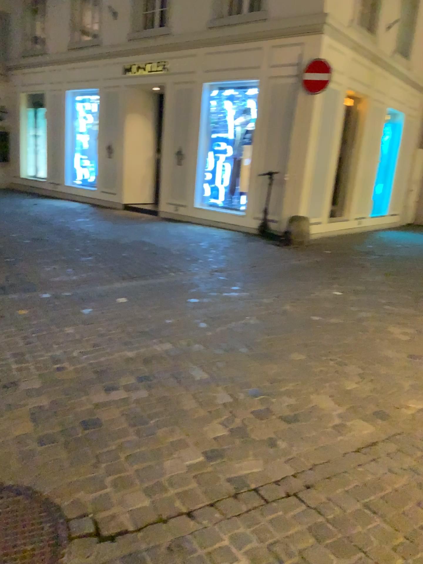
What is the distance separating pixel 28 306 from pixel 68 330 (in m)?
0.71

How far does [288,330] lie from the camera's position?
12.7ft

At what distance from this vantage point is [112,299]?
14.3 ft

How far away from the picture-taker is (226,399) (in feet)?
8.93

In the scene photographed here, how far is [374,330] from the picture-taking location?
4031 mm

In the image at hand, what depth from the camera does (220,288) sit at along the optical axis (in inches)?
195

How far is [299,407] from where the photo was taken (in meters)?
2.68

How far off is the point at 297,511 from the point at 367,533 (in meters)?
0.27

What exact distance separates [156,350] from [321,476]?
5.02 feet

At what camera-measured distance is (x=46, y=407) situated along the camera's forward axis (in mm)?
2465

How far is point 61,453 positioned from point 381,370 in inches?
86.7

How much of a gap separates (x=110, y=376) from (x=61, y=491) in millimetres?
975

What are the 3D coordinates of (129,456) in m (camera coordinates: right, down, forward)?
(-0.37, 0.83, 2.14)

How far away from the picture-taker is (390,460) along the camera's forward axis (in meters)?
2.27

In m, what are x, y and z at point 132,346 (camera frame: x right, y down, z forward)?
(-0.56, 0.50, 3.34)

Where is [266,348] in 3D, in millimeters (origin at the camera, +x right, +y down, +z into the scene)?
(418, 540, 3496)

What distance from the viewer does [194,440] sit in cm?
230

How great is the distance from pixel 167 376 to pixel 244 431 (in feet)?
2.31

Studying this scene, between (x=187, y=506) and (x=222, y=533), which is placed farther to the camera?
(x=187, y=506)
